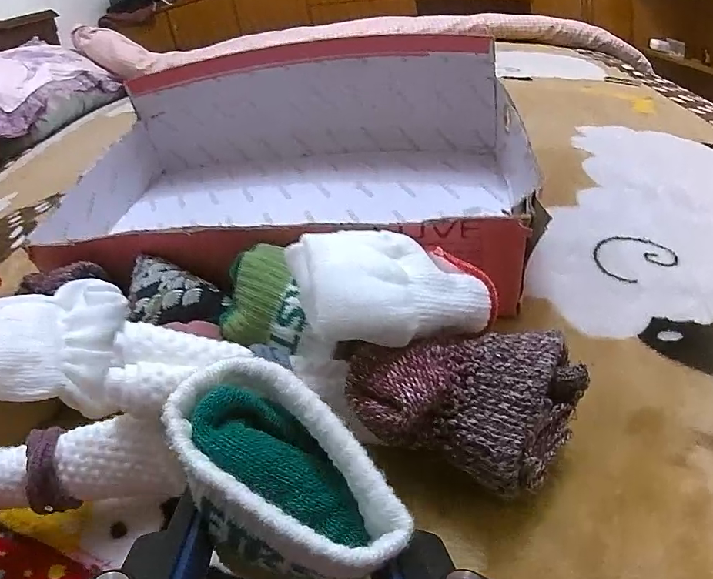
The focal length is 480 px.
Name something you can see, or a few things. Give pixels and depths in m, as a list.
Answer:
- green-lined white sock (290, 470): 0.092 m

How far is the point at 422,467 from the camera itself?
15.7cm

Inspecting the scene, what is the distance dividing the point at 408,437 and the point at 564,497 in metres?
0.062

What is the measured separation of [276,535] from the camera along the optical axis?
0.076 meters

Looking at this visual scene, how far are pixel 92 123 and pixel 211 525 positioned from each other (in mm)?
1133

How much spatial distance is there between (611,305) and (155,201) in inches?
12.46

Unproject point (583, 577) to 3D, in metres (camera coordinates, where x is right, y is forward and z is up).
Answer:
(0.075, 0.116, -0.084)

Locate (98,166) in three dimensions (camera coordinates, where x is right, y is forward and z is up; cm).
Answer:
(-18.3, 30.5, 9.8)

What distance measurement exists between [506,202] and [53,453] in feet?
0.868

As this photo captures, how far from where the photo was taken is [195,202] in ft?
1.062

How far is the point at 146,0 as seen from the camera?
2153mm

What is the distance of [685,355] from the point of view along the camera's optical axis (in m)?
0.176

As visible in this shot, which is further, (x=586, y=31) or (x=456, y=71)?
(x=586, y=31)

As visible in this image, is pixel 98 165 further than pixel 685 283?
Yes

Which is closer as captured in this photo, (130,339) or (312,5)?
(130,339)

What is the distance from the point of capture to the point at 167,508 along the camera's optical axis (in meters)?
0.148

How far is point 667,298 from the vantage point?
20.5 centimetres

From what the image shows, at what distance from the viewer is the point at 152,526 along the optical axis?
145 millimetres
